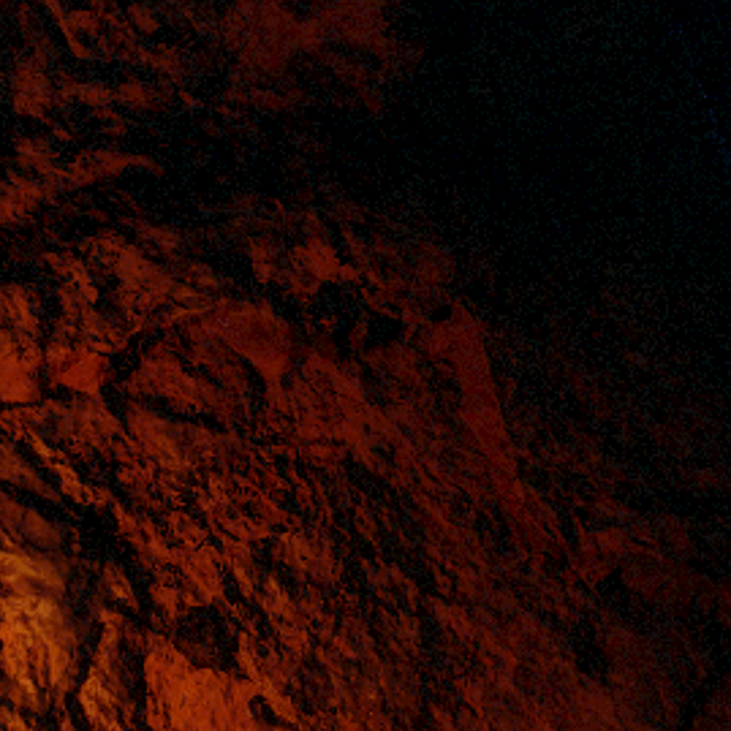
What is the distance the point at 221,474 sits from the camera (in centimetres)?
264

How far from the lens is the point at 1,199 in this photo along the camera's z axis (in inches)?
111

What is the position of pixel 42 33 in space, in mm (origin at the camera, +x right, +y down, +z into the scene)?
(-1115, -1142, 2835)

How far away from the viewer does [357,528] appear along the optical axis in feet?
8.65

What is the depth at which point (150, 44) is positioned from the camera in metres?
2.97

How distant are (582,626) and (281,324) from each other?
125 centimetres

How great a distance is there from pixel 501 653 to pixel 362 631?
1.28 feet

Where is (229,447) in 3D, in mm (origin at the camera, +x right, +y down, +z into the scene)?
(-430, 247, 2673)

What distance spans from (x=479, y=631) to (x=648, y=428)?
0.80 meters

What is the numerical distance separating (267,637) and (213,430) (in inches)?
24.8

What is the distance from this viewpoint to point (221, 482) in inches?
104

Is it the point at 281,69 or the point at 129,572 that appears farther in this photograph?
the point at 281,69

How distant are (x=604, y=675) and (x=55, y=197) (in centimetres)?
226

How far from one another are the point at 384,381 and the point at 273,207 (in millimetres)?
705

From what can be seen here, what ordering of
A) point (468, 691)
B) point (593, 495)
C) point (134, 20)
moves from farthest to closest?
point (134, 20) → point (593, 495) → point (468, 691)

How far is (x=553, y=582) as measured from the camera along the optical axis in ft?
8.55

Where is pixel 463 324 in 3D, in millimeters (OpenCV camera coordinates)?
(296, -136, 2792)

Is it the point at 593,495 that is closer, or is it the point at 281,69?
the point at 593,495

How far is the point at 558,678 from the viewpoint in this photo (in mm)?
2511

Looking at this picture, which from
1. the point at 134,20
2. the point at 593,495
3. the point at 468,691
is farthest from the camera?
the point at 134,20

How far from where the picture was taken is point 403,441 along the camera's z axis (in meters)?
2.72

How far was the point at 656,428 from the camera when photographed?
2756 millimetres
